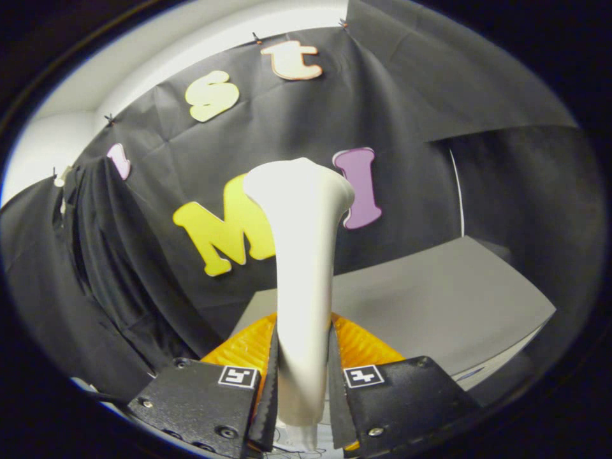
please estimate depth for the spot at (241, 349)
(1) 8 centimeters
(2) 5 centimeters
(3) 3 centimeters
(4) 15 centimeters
(1) 8 centimeters
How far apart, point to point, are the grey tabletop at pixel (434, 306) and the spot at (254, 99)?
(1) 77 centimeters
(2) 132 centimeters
(1) 77 centimeters
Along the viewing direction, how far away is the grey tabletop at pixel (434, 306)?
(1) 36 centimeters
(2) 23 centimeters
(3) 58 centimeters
(2) 23 centimeters
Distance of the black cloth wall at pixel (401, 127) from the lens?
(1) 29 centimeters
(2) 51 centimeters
(2) 51 centimeters
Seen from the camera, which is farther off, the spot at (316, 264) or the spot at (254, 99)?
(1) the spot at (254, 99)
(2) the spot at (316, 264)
(1) the spot at (254, 99)
